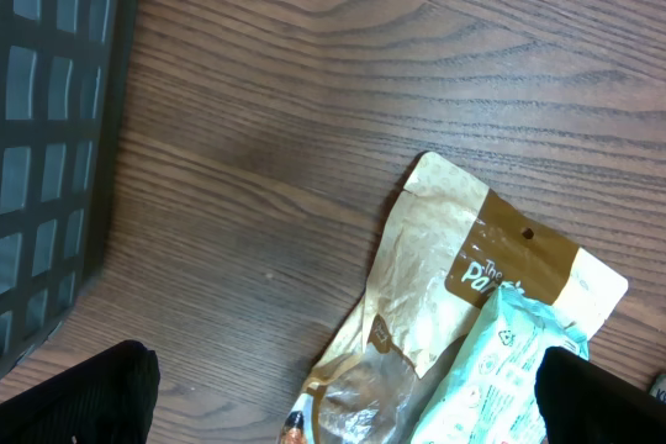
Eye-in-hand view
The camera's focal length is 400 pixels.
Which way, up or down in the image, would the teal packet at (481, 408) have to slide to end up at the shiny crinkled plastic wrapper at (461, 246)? up
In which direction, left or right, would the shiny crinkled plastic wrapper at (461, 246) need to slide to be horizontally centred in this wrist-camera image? left
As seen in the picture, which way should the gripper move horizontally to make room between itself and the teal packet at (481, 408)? left
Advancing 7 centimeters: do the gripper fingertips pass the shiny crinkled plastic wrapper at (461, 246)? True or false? false
